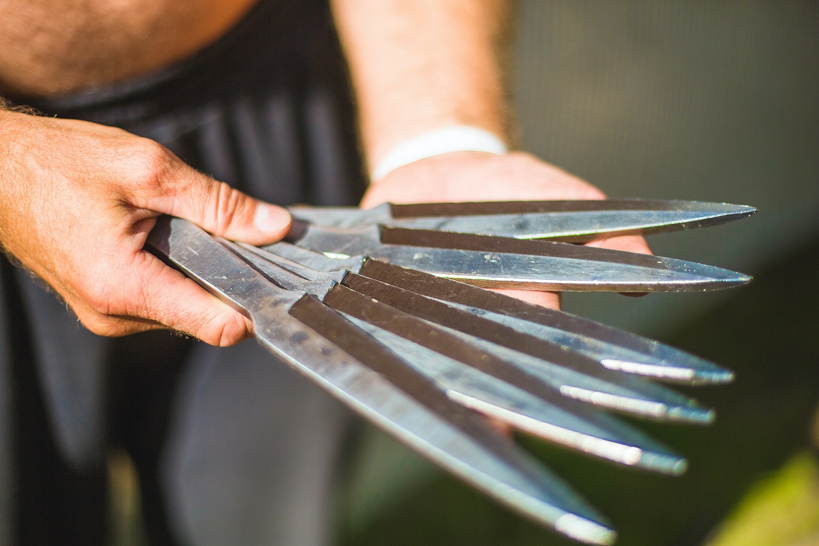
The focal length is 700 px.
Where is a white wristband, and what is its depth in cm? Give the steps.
Position in the image: (437, 147)
Opposite edges: (375, 166), (496, 135)
Size in pixels = sqrt((496 - 375)^2 + (166 - 135)^2) = 125 px
Physical size ≈ 6.3 cm
Distance = focal length * physical size / size in pixels = 700 * 6.3 / 125 = 35.3 cm
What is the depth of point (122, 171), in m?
0.227
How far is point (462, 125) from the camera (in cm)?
35.5
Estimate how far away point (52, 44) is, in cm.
28.6
